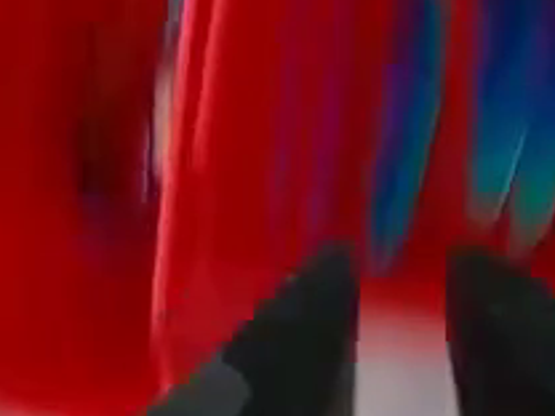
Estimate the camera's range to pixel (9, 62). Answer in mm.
301 mm.
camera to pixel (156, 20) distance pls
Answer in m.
0.332 m.
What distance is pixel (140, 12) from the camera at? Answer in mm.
335 mm.
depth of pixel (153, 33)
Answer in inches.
13.1 in.
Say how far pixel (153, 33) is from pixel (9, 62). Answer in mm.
57 mm.
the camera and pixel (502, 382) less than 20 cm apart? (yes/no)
Yes.
